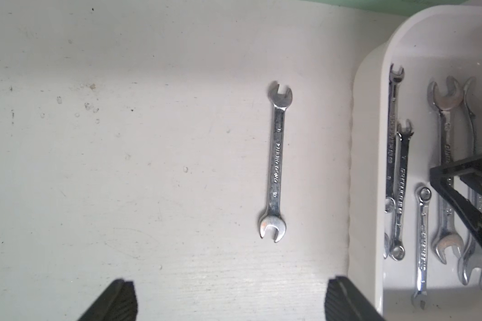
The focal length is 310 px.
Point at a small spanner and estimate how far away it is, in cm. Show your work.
Pixel: (425, 195)
Opposite edges: (419, 308), (423, 185)
Apparent span = √((423 - 419)² + (308 - 185)²) = 123 px
True span ≈ 10.1 cm
Distance = focal length × true span / apparent span = 310 × 10.1 / 123 = 25.5 cm
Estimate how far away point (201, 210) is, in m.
0.254
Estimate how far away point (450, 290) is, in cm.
27.0
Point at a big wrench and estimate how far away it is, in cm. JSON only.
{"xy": [403, 130], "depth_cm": 26.9}
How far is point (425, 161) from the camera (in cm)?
27.1
